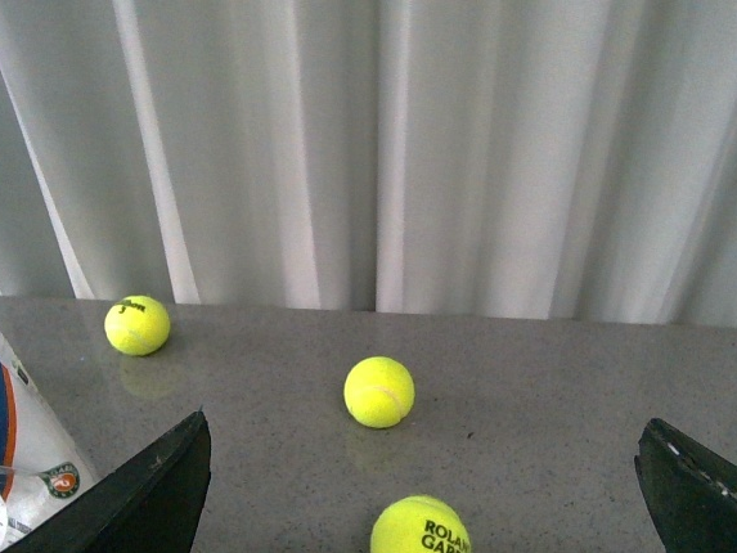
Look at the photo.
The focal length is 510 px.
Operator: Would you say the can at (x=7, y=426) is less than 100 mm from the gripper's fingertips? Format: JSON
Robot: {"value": false}
